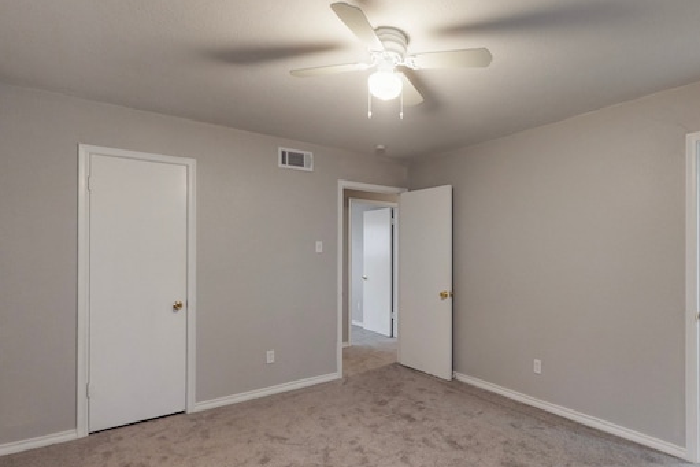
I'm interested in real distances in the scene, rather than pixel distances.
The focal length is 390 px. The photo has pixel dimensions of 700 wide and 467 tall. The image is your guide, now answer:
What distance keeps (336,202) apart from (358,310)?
10.4 feet

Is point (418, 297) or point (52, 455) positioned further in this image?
point (418, 297)

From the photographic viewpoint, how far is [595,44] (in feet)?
7.04

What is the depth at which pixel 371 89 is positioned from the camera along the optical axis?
1.93m

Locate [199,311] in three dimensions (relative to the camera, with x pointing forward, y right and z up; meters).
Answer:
(3.19, -1.27, -0.66)

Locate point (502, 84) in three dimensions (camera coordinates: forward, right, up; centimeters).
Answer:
(261, 97, 96)

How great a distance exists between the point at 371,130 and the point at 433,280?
1.72 meters

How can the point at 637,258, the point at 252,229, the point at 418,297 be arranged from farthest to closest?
the point at 418,297, the point at 252,229, the point at 637,258

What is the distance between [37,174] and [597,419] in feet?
14.5

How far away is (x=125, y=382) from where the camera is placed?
282cm

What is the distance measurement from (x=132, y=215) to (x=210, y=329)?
112 centimetres

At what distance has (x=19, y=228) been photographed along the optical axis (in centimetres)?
247

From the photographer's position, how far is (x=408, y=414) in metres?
3.18

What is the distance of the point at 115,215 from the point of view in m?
2.83

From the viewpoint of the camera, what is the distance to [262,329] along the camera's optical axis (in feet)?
11.6

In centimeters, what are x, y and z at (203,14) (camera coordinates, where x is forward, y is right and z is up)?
(179, -68, 100)

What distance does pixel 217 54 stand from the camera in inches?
84.4

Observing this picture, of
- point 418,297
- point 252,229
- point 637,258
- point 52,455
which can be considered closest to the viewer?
point 52,455

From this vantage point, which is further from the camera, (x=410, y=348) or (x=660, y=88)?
(x=410, y=348)

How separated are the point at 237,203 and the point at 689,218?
10.8 ft

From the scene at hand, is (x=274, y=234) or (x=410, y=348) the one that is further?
(x=410, y=348)

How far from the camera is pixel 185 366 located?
10.2 feet

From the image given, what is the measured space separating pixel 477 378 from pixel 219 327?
254 centimetres
